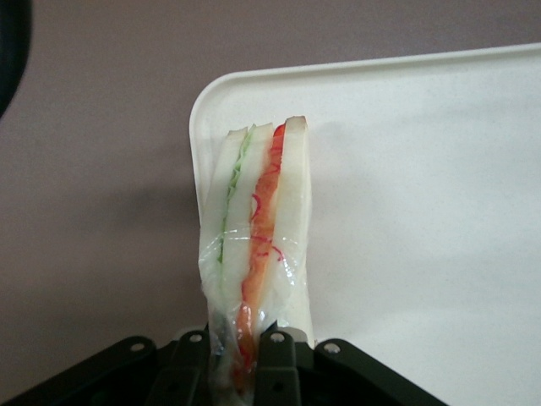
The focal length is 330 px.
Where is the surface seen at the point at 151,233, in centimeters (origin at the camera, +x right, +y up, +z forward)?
(-8.6, -1.9, 23.3)

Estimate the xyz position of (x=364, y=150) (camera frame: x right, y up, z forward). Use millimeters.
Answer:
(58, 36, 208)

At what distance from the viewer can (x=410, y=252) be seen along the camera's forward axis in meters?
0.22

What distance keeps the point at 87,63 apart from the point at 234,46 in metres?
0.10

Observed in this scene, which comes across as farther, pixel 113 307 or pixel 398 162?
pixel 113 307

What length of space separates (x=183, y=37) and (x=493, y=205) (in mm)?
224

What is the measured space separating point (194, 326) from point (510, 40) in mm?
276

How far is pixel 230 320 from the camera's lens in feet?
0.42

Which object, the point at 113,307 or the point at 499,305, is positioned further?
the point at 113,307

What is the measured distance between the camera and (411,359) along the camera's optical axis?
0.762 feet

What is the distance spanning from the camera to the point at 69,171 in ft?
0.75

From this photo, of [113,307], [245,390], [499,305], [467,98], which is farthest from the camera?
[113,307]

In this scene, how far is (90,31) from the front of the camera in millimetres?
210

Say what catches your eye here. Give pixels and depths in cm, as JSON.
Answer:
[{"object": "sandwich", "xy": [263, 229], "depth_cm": 14.4}]

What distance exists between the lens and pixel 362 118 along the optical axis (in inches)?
8.05

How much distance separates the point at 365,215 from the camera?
21.6cm

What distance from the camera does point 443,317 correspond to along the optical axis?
0.23m

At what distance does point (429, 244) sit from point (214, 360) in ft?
0.53
